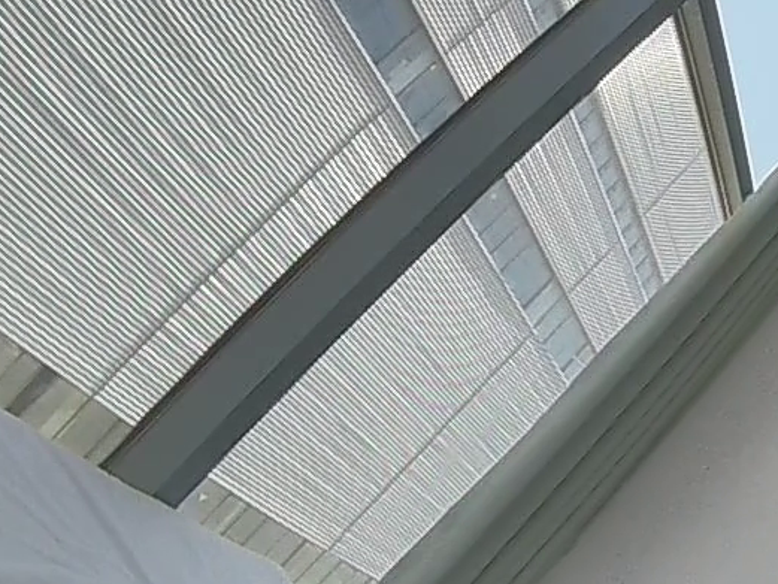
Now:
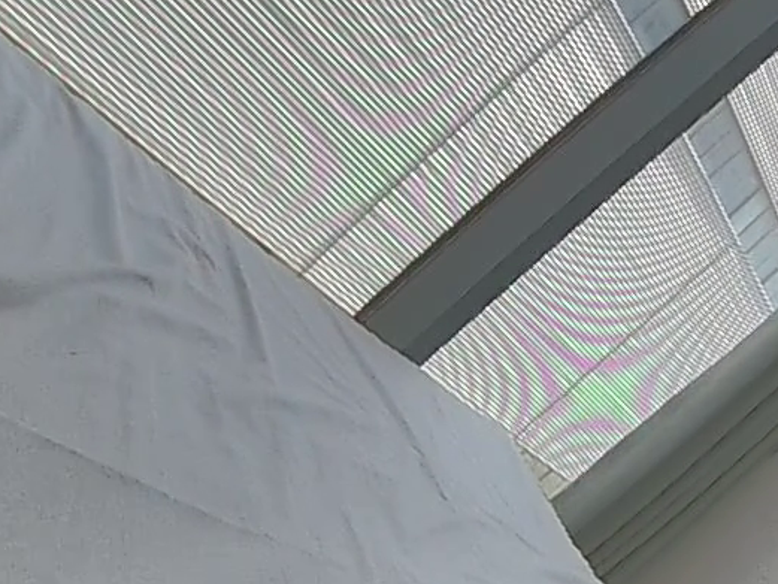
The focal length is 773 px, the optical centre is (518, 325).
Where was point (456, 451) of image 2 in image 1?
out of view
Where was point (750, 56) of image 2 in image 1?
[509, 150]
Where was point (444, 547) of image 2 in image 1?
out of view
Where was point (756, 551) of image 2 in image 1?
out of view
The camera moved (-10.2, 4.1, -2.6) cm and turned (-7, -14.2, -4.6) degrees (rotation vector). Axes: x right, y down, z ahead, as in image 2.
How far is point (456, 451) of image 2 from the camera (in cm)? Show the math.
Match in image 1: out of view, so can't triangulate
Estimated depth ~ 123.1 cm
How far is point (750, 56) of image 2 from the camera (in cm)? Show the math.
Match in image 1: (509, 150)
Lens distortion: too large to triangulate
Estimated depth ~ 144.4 cm
